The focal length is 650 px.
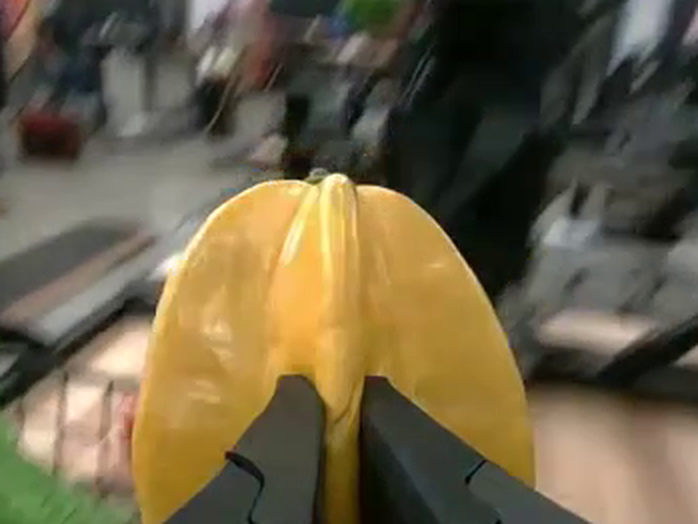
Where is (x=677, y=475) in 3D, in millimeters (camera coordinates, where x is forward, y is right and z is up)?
(523, 256, -168)

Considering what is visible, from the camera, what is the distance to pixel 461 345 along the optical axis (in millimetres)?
123

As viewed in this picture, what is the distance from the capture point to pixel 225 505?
62mm

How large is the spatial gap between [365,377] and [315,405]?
0.048 ft

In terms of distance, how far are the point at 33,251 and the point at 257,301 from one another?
346.2 centimetres

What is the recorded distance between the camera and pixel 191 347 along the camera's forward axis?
0.12 metres

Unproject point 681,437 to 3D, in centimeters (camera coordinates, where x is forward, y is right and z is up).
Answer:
(57.6, 28.4, -15.2)

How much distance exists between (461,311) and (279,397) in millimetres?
45

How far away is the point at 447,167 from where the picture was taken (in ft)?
1.16

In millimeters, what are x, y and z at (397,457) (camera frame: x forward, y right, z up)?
(75, 5, -23)

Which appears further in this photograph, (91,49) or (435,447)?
(91,49)

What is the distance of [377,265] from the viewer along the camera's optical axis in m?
0.12

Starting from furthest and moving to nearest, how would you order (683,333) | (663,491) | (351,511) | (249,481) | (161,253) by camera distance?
(161,253), (683,333), (663,491), (351,511), (249,481)

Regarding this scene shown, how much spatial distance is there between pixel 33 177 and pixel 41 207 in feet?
2.65

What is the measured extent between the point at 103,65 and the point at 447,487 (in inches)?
223.16

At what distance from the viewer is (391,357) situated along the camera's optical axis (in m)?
0.12

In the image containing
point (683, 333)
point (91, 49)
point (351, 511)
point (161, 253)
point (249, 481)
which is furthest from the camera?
point (91, 49)

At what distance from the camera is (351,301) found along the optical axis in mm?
111

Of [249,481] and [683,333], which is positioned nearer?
[249,481]

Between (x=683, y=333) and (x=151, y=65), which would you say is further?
(x=151, y=65)

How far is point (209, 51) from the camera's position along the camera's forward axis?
530.1 centimetres

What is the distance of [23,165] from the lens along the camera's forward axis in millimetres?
4879

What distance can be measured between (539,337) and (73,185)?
4.39 meters
